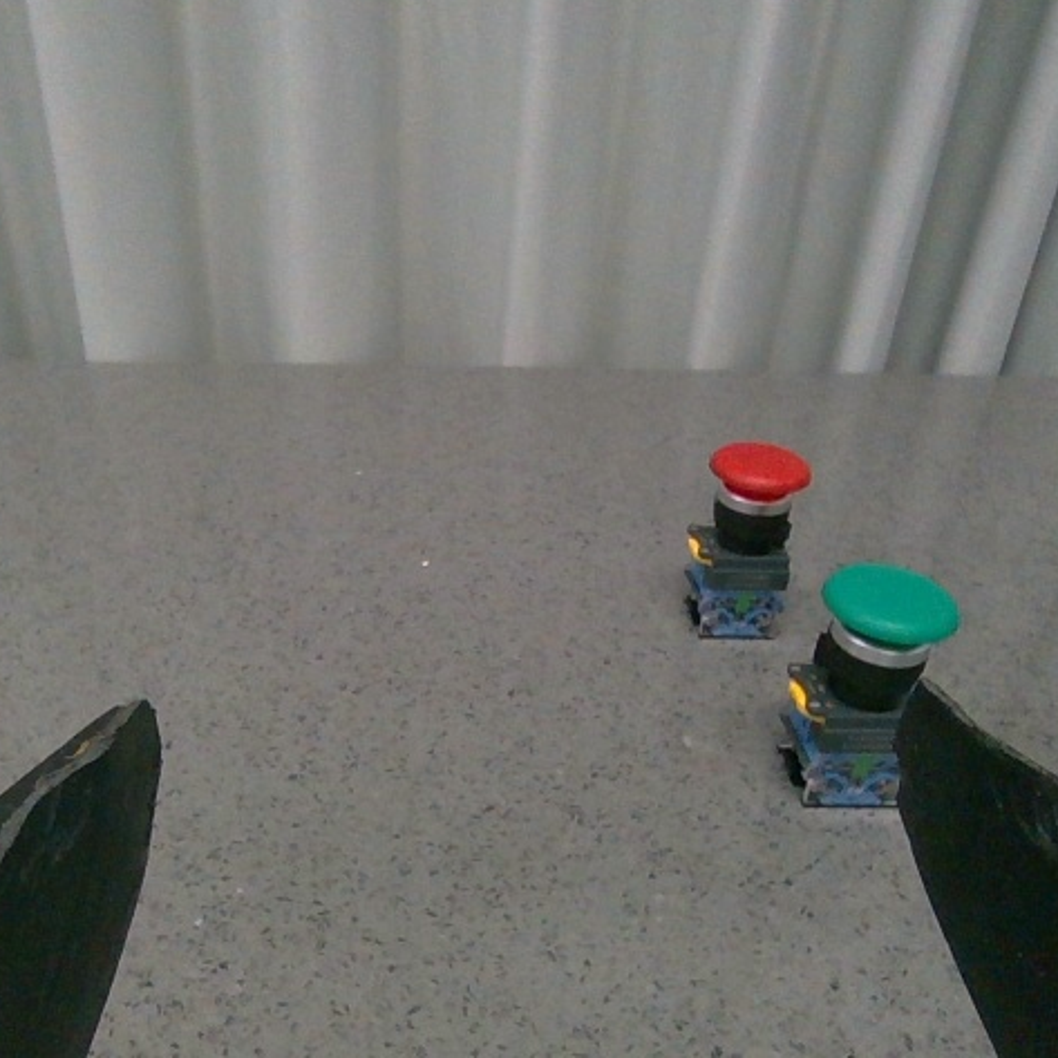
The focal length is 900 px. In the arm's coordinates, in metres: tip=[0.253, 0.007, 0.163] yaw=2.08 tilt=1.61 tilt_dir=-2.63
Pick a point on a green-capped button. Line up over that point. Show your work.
Green-capped button: at (862, 681)
Where the gripper would land: below the image
Error right in the image: about 0.125 m
Error up in the image: about 0.138 m
Image right, in the arm's axes = (cos(yaw), sin(yaw)) = (cos(2.08), sin(2.08)) = (-0.487, 0.873)
Image up, in the arm's axes = (-sin(yaw), cos(yaw)) = (-0.873, -0.487)
Move = error right * image right + error up * image up = 0.125 * (-0.487, 0.873) + 0.138 * (-0.873, -0.487) = (-0.181, 0.042) m
New position = tip + move = (0.253, 0.007) + (-0.181, 0.042) = (0.072, 0.049) m
Length of the move = sqrt((-0.181)^2 + 0.042^2) = 0.186 m
Lined up before the move (within 0.02 m)? 0.186 >= 0.02, so no
